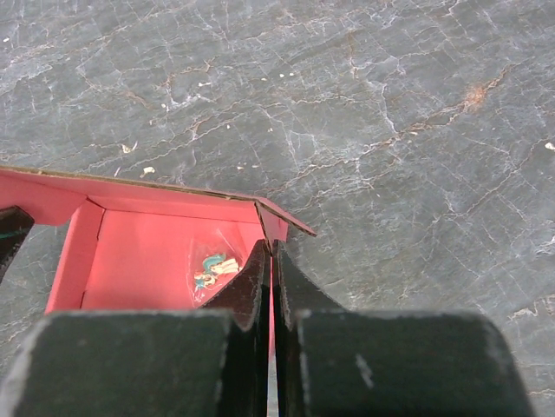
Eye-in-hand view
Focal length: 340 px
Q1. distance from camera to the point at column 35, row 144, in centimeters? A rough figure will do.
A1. 25 cm

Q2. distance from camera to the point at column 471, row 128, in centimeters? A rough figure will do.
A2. 22 cm

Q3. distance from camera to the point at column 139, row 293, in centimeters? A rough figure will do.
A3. 21 cm

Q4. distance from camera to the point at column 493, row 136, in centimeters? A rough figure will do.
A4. 22 cm

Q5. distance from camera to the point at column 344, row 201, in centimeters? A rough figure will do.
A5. 22 cm

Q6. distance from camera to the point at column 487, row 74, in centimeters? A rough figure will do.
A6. 23 cm

